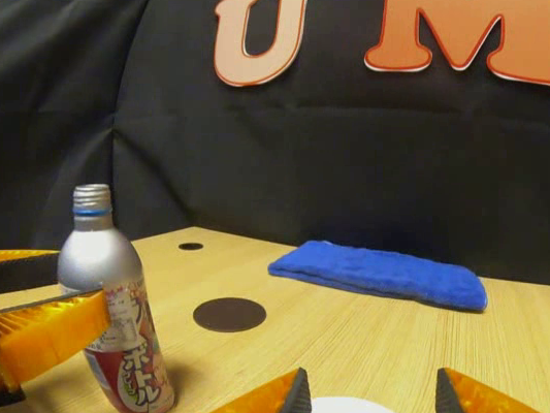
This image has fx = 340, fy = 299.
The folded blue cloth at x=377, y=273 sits 21.0 in from the camera.
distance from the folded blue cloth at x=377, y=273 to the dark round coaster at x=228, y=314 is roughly 10.3 in
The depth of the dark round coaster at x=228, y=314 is 17.6 in.
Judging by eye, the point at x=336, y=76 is 24.0 in from the camera.
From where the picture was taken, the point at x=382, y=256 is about 24.2 in away.
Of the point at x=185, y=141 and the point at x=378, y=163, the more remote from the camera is the point at x=185, y=141.
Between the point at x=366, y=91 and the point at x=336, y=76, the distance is 2.9 in.
